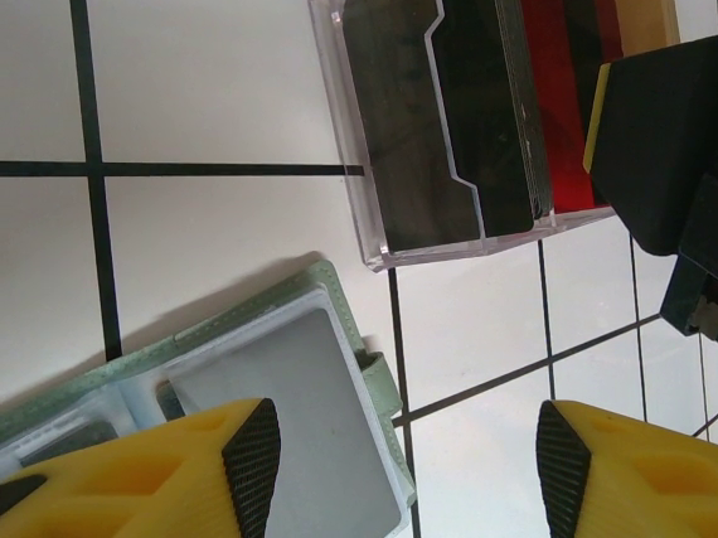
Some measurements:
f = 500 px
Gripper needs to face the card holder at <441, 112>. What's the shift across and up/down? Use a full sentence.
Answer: For a straight-on approach to the card holder at <441, 112>, shift the end effector 1.2cm to the right and 3.6cm up.
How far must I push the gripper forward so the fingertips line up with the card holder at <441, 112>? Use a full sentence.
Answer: To be level with the card holder at <441, 112>, the gripper must still advance 10.1cm.
